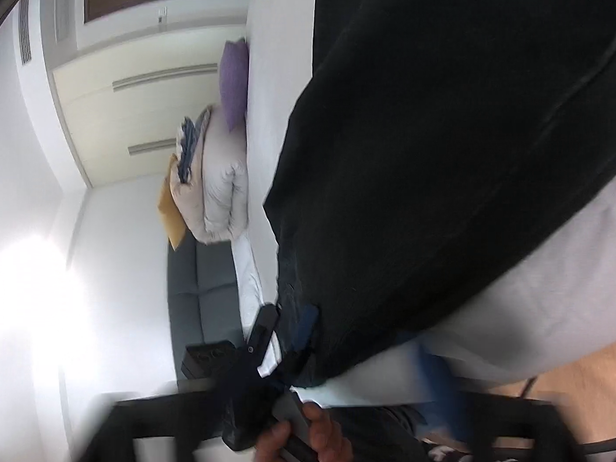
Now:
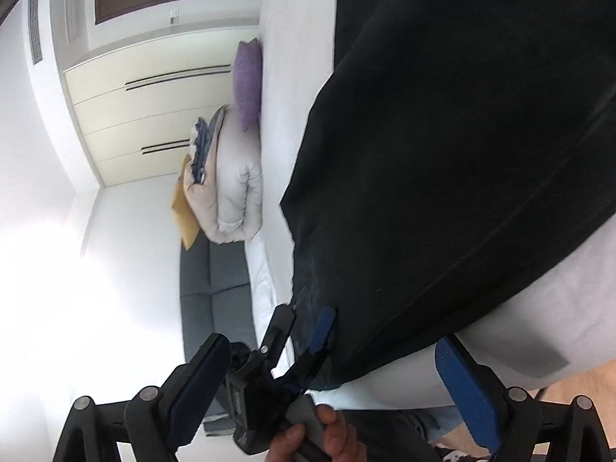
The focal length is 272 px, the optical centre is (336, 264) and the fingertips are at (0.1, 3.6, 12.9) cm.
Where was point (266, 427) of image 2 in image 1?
[253, 424]
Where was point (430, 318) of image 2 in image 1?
[403, 315]
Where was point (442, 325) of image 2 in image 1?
[415, 321]
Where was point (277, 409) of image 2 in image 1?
[264, 406]
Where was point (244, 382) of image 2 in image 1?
[231, 381]
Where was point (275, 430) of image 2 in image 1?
[261, 427]
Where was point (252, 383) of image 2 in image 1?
[239, 382]
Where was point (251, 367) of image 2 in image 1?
[238, 366]
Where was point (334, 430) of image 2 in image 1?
[319, 426]
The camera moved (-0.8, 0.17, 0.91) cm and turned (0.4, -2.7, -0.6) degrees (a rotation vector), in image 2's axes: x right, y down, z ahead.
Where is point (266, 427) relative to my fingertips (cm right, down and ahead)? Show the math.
Match in image 1: (253, 424)
Lens distortion: too large to triangulate
Depth ~ 21.9 cm
Right of the camera ~ -6.6 cm
Down from the camera ~ 15.6 cm
From the fingertips = (right, down, depth) - fingertips = (-6.6, 15.6, 21.9) - (0.1, 3.6, 12.9) = (-6.7, 12.0, 9.0) cm
If I closed now, would that point be between the fingertips? no
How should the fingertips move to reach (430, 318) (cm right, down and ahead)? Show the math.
Match in image 1: (403, 315)
Lens distortion: too large to triangulate
Depth ~ 13.7 cm
Right of the camera ~ 5.0 cm
Down from the camera ~ 2.9 cm
From the fingertips = (right, down, depth) - fingertips = (5.0, 2.9, 13.7) - (0.1, 3.6, 12.9) = (4.9, -0.7, 0.8) cm
If I closed now, would that point be between the fingertips? maybe
